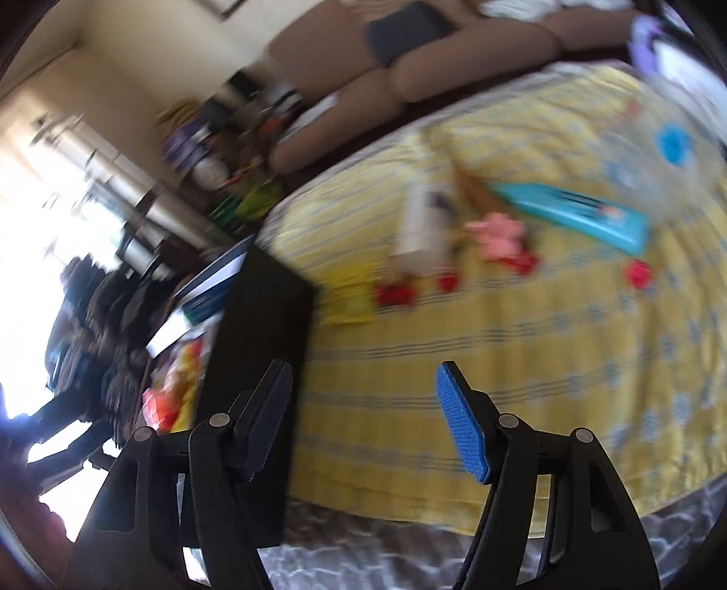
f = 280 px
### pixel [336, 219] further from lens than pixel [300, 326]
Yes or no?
yes

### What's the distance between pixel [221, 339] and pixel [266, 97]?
approx. 185 cm

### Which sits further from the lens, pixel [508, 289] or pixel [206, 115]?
pixel [206, 115]

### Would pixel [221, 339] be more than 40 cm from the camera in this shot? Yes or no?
no

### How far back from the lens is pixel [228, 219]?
approx. 152 cm

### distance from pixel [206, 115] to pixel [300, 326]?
approx. 181 cm

